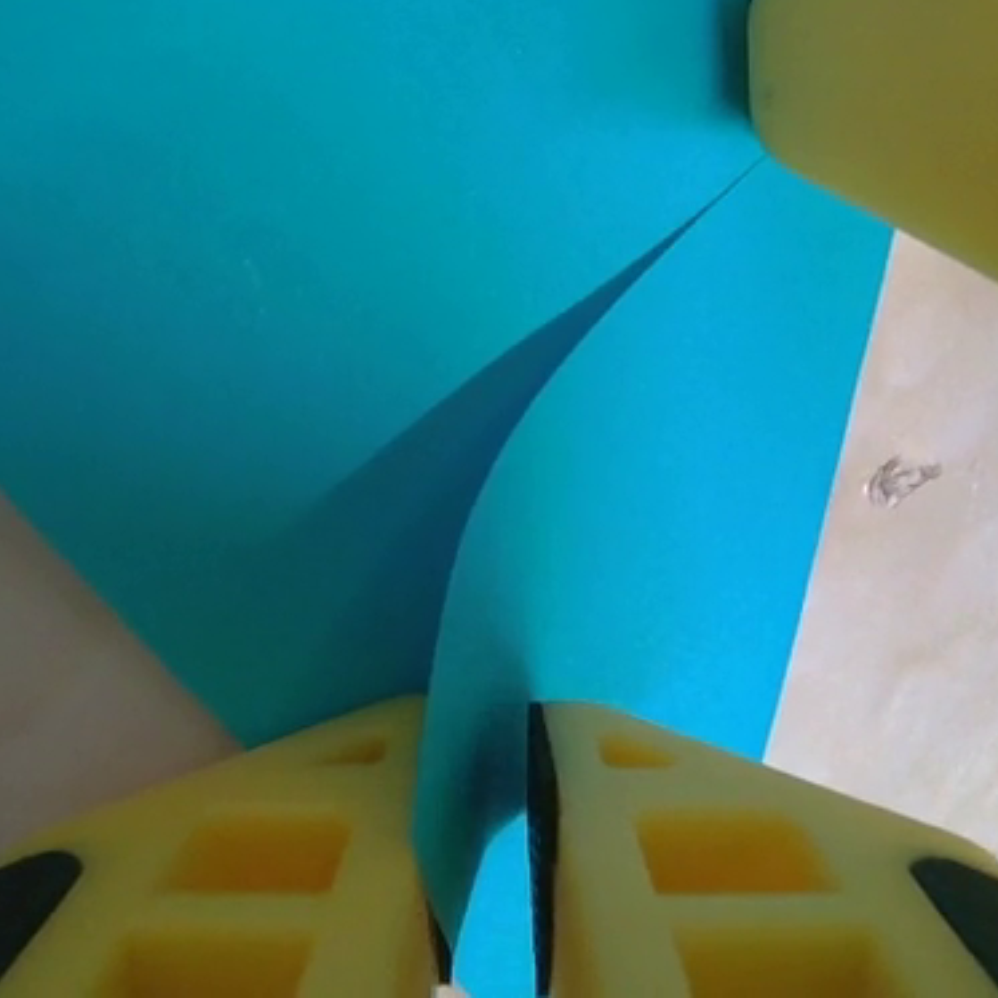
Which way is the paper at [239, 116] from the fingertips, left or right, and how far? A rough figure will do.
left: 2 cm

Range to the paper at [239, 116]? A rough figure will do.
7 cm

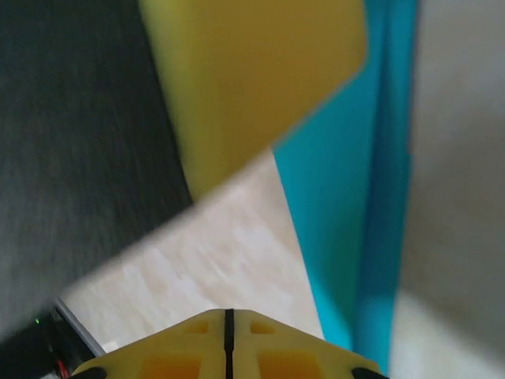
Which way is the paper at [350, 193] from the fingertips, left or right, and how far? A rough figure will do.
right: 3 cm

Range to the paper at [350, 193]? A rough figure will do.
10 cm

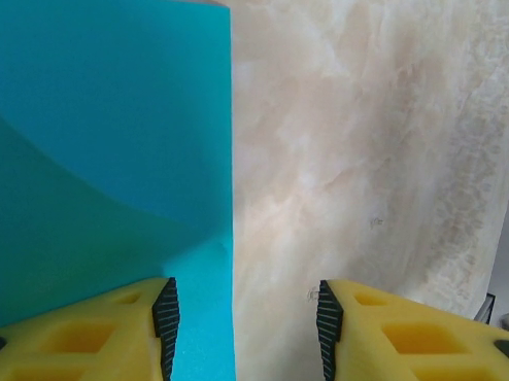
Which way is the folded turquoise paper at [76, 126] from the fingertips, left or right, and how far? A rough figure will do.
left: 3 cm

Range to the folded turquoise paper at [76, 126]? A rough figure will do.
7 cm

